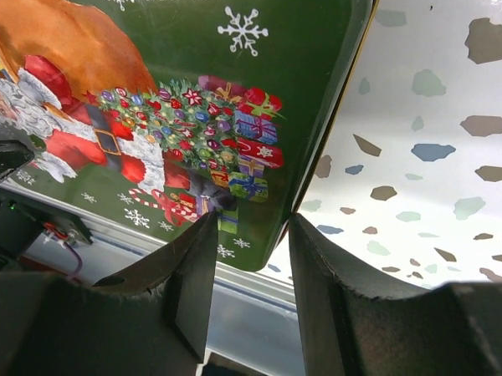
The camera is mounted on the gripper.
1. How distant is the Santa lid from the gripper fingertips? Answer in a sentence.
The gap is 0.099 m.
